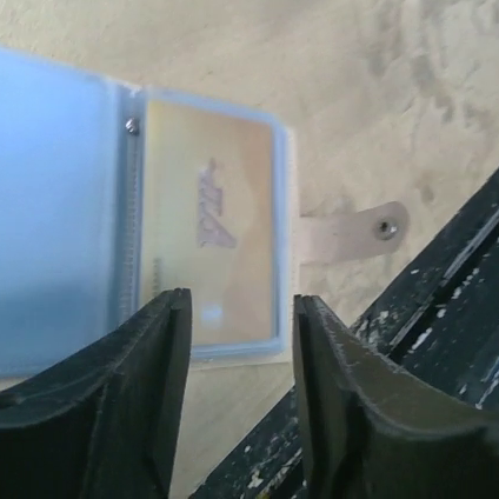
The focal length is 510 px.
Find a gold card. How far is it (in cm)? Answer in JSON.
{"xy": [210, 239], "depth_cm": 18.9}
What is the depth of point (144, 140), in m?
0.177
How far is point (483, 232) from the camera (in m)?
0.339
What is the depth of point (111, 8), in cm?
18.6
